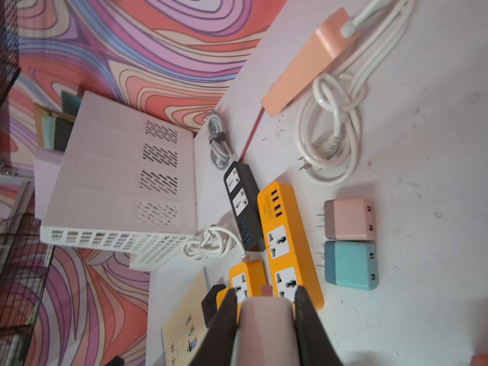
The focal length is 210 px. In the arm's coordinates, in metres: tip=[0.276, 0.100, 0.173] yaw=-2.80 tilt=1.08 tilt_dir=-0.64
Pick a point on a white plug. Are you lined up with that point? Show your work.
White plug: pixel (264, 326)
Where the gripper would land if lowered straight down: (388, 282)
Gap right in the picture ≈ 0.016 m (measured parallel to the ground, though from here the point appears left of the landing spot)
Gap up in the picture ≈ -0.005 m
Picture right, in the arm's axes = (cos(yaw), sin(yaw)) = (cos(-2.80), sin(-2.80)) = (-0.942, -0.335)
Picture up, in the arm's axes = (-sin(yaw), cos(yaw)) = (0.335, -0.942)
Move = gap right * picture right + gap up * picture up = 0.016 * (-0.942, -0.335) + (-0.005) * (0.335, -0.942) = (-0.017, -0.001) m
New position = tip + move = (0.276, 0.100) + (-0.017, -0.001) = (0.259, 0.099) m
Length of the move = sqrt((-0.017)^2 + (-0.001)^2) = 0.017 m
Lined up (within 0.02 m)? 0.017 < 0.02, so yes
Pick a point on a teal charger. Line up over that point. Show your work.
Teal charger: pixel (349, 265)
Where the gripper would land if lowered straight down: (388, 282)
Gap right in the picture ≈ -0.027 m
Gap up in the picture ≈ 0.015 m
Picture right, in the arm's axes = (cos(yaw), sin(yaw)) = (cos(-2.80), sin(-2.80)) = (-0.942, -0.335)
Picture up, in the arm's axes = (-sin(yaw), cos(yaw)) = (0.335, -0.942)
Move = gap right * picture right + gap up * picture up = -0.027 * (-0.942, -0.335) + 0.015 * (0.335, -0.942) = (0.030, -0.005) m
New position = tip + move = (0.276, 0.100) + (0.030, -0.005) = (0.306, 0.095) m
Length of the move = sqrt(0.030^2 + (-0.005)^2) = 0.030 m
Lined up to begin with (within 0.02 m)? 0.030 >= 0.02, so no
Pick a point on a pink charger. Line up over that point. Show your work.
Pink charger: pixel (348, 218)
Where the gripper would land if lowered straight down: (388, 282)
Gap right in the picture ≈ -0.022 m
Gap up in the picture ≈ 0.059 m
Picture right, in the arm's axes = (cos(yaw), sin(yaw)) = (cos(-2.80), sin(-2.80)) = (-0.942, -0.335)
Picture up, in the arm's axes = (-sin(yaw), cos(yaw)) = (0.335, -0.942)
Move = gap right * picture right + gap up * picture up = -0.022 * (-0.942, -0.335) + 0.059 * (0.335, -0.942) = (0.040, -0.048) m
New position = tip + move = (0.276, 0.100) + (0.040, -0.048) = (0.316, 0.052) m
Length of the move = sqrt(0.040^2 + (-0.048)^2) = 0.062 m
Lined up to begin with (within 0.02 m)? 0.062 >= 0.02, so no
